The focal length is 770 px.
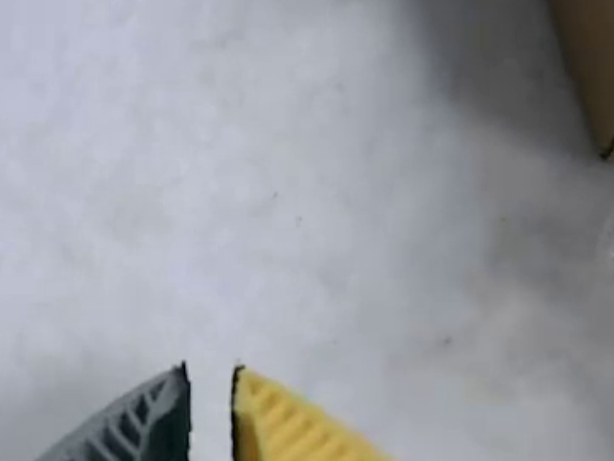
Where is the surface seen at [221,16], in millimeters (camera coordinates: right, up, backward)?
(-24, 60, -214)

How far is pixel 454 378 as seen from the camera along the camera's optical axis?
171mm

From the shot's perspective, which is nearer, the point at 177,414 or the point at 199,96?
the point at 177,414

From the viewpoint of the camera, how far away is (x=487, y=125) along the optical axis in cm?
19.7

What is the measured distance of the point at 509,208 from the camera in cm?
18.8

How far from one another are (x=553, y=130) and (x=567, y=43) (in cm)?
2.3

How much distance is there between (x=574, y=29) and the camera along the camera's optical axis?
19.6cm

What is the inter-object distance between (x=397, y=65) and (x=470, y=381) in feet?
0.279

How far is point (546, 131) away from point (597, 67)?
1.9 centimetres

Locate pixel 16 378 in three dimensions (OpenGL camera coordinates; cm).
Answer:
(-6.7, -3.4, -17.3)

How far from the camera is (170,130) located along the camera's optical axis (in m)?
0.199

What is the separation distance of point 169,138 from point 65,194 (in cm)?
3.0

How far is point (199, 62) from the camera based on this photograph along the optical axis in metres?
0.208

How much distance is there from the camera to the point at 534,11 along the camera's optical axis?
211mm

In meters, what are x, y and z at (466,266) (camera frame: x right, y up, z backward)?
(0.037, -0.008, -0.182)

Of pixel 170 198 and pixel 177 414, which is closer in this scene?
pixel 177 414

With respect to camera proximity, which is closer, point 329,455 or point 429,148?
point 329,455

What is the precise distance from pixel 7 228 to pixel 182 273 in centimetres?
4.7

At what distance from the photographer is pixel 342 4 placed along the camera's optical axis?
0.214 metres

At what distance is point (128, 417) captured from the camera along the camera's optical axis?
11.2cm

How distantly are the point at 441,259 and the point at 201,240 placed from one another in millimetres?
57
